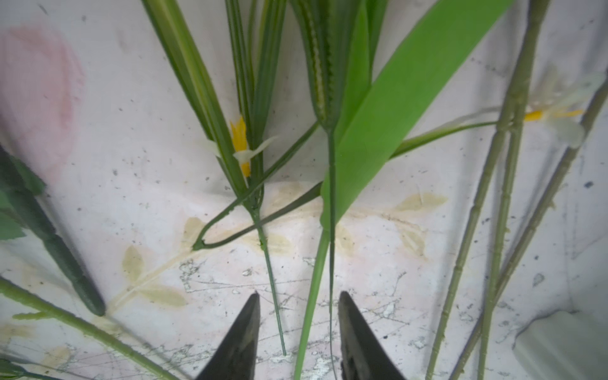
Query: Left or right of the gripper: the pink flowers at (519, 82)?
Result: right
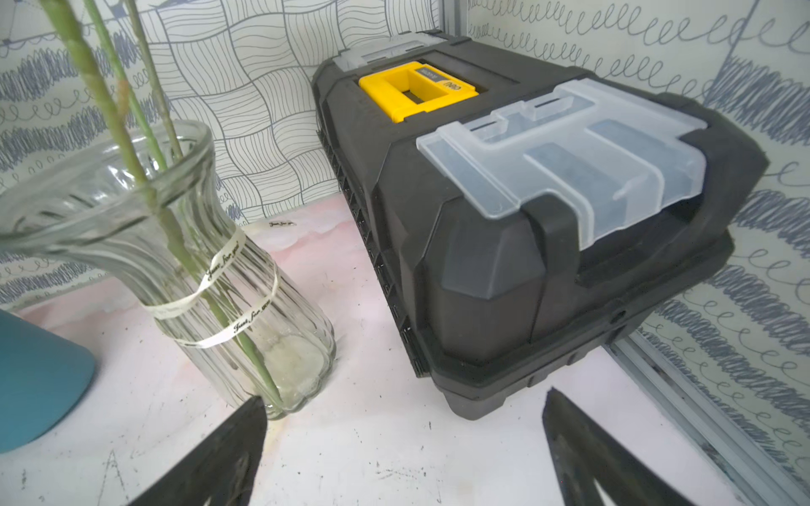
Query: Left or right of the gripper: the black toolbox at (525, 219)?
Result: right
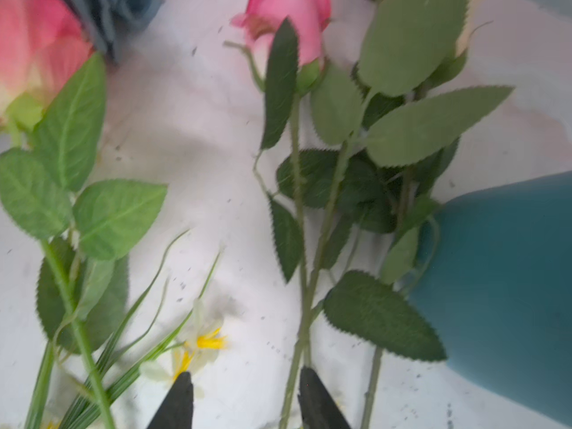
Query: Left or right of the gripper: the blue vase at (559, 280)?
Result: right
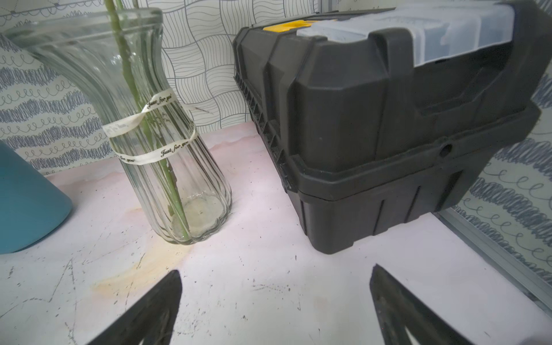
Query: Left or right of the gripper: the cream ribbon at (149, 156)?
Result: left
